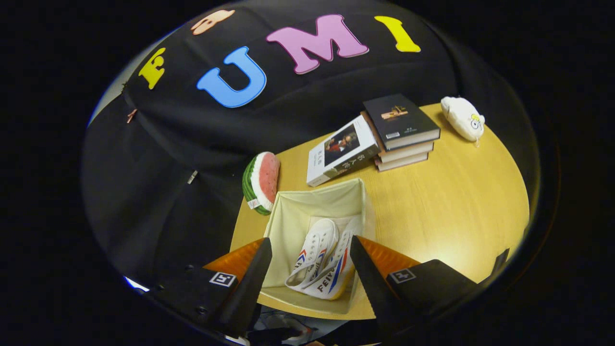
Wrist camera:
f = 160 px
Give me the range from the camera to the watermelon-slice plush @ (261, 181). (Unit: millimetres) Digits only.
553
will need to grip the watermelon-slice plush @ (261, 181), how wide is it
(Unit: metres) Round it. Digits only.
0.14
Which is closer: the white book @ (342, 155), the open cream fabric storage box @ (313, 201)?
open cream fabric storage box
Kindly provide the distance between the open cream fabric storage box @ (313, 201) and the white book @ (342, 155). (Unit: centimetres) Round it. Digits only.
19
